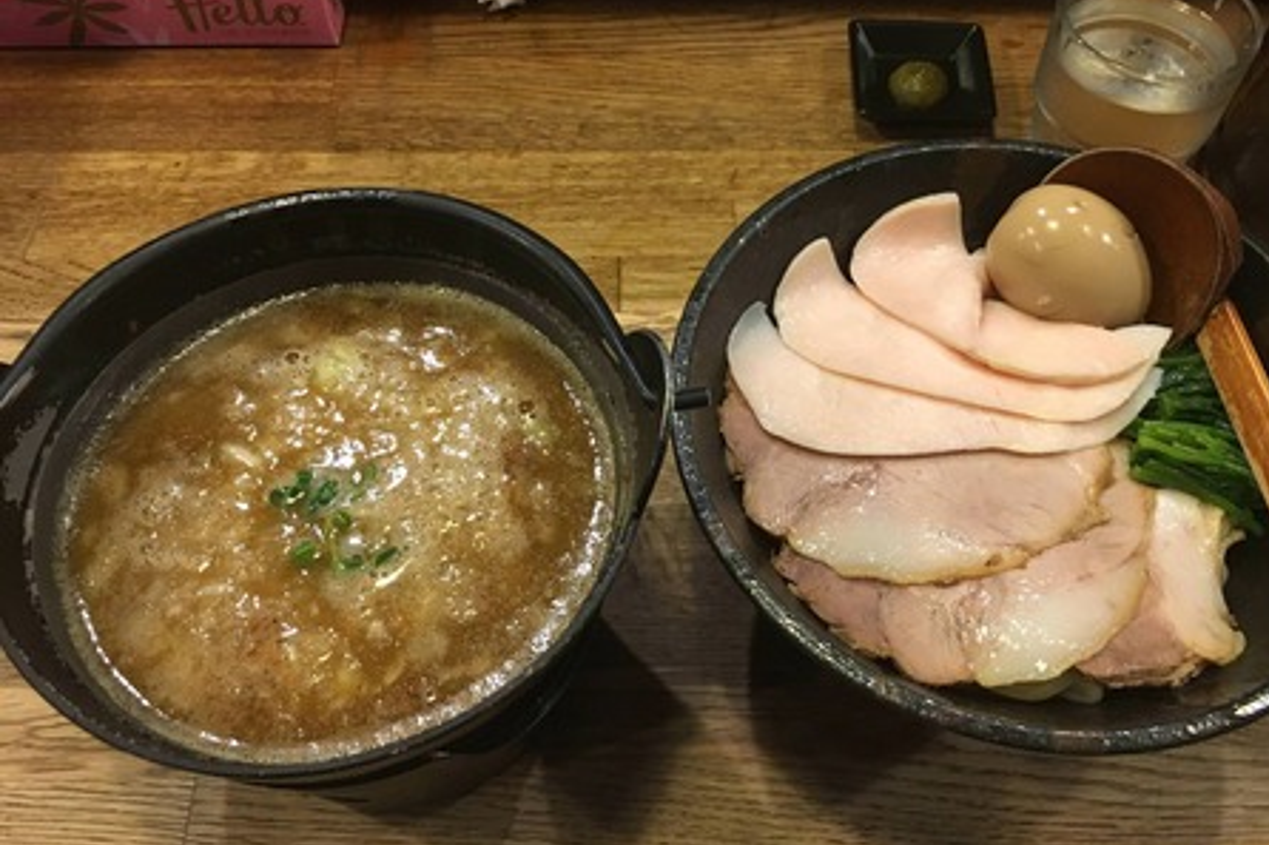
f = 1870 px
1. Straight-line distance, the drinking glass located at 1142,55 to the black noodle bowl located at 1253,564 in cm?
22 cm
2. Which is nearest the camera out of the drinking glass located at 1142,55 and the pale pork slice located at 886,411?
the pale pork slice
3. Between the pale pork slice located at 886,411 and the soy-marinated boiled egg located at 1071,257, what's the distance in cm?
7 cm
4. Can you tell how far the black noodle bowl located at 1253,564 is from the camera in cm?
53 cm
5. Report the depth value at the small black dish located at 934,49. Report lengths in cm.
71 cm
